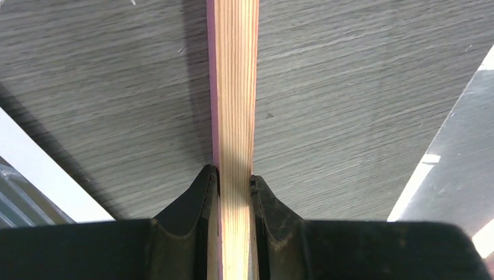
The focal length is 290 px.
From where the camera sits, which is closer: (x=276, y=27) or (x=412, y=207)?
(x=276, y=27)

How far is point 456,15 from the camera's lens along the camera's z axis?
15.0 centimetres

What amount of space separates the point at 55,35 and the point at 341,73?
0.127m

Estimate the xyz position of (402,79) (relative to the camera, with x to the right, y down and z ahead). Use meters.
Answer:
(0.086, -0.034, 0.161)

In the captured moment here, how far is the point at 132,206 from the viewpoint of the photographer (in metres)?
0.154

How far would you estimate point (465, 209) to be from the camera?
251mm

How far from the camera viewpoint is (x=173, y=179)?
0.152 meters

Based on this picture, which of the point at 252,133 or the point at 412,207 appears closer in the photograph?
the point at 252,133

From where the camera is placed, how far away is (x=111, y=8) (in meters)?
0.107

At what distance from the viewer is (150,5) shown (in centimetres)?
11.0

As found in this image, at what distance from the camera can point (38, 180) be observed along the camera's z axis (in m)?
0.129

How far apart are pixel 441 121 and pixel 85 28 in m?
0.205

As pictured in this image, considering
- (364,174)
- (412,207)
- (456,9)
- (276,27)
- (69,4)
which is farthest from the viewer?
(412,207)

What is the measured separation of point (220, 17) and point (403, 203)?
7.80 inches

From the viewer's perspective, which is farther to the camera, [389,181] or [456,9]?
[389,181]

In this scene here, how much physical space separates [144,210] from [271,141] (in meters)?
0.079

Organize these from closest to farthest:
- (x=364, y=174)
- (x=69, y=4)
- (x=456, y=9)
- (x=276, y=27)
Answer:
(x=69, y=4), (x=276, y=27), (x=456, y=9), (x=364, y=174)

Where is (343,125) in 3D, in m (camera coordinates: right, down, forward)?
(0.055, -0.008, 0.166)

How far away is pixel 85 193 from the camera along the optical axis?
0.453 feet

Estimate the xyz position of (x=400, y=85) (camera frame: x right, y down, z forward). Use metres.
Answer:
(0.085, -0.031, 0.162)

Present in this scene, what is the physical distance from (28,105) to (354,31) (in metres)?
0.147

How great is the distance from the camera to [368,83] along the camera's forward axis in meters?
0.156

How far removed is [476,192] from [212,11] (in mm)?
261
